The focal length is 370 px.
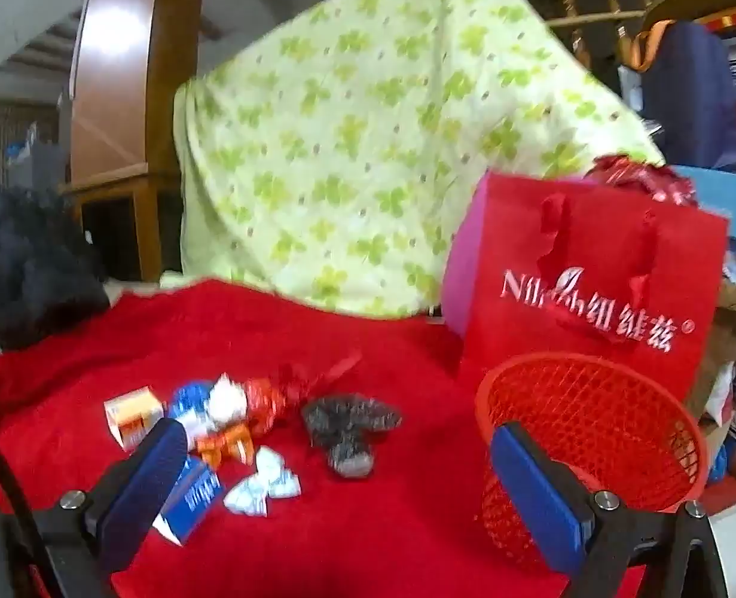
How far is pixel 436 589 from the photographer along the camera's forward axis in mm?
225

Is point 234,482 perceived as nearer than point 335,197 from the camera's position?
Yes

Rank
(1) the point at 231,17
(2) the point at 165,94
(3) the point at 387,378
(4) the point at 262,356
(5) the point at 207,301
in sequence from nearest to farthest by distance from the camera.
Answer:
(3) the point at 387,378, (4) the point at 262,356, (5) the point at 207,301, (2) the point at 165,94, (1) the point at 231,17

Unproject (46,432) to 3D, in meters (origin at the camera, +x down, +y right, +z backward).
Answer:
(0.179, -0.434, -0.330)

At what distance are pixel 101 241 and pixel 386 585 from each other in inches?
45.96

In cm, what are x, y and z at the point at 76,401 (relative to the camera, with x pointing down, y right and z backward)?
(15.1, -43.2, -40.4)

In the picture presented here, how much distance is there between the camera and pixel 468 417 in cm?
44.3

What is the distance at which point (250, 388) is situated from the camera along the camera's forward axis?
0.40 metres

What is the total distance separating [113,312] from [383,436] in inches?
24.68

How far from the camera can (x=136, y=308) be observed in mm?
674

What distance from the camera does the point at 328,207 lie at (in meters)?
0.95

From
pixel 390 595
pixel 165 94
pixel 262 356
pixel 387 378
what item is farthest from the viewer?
pixel 165 94

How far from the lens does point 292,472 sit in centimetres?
34.7

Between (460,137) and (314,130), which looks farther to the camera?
(314,130)

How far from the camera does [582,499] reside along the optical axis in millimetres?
69

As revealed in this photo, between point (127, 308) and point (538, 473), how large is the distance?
81.2 centimetres

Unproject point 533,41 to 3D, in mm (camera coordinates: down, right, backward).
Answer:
(-616, 412, -655)

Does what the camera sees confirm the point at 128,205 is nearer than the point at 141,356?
No

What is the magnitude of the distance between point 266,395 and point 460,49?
2.832ft

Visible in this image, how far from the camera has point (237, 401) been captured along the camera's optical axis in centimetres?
37.9

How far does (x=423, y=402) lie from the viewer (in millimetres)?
472

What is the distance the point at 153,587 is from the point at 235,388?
24.7 centimetres

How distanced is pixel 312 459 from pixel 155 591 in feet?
0.72
